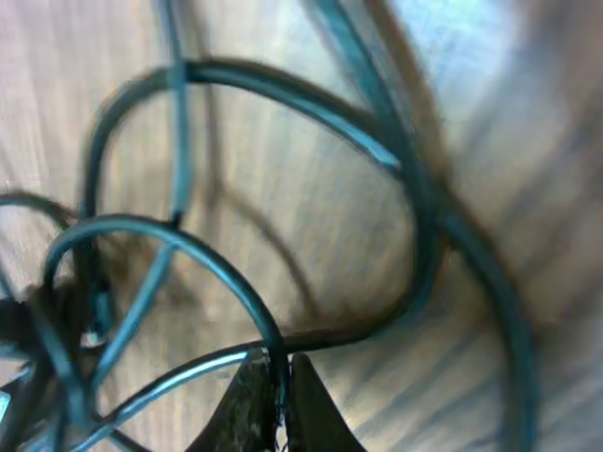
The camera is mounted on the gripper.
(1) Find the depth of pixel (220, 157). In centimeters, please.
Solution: About 9.6 centimeters.
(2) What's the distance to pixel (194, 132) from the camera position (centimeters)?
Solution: That's 9.7 centimeters.
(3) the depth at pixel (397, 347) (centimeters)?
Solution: Close to 9.3 centimeters.
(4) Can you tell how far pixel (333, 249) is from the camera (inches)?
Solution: Close to 3.6 inches.
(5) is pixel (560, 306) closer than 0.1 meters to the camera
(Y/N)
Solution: Y
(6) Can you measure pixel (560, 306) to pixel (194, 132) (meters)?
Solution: They're about 0.083 meters apart.
